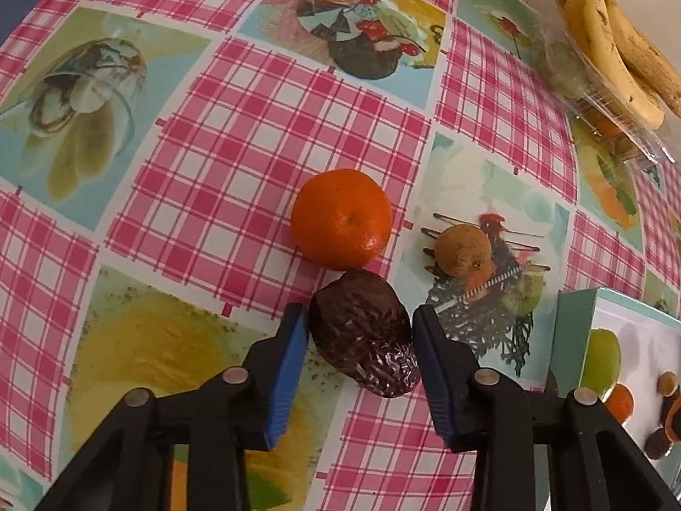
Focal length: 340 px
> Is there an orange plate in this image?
No
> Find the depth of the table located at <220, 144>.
0.140 m
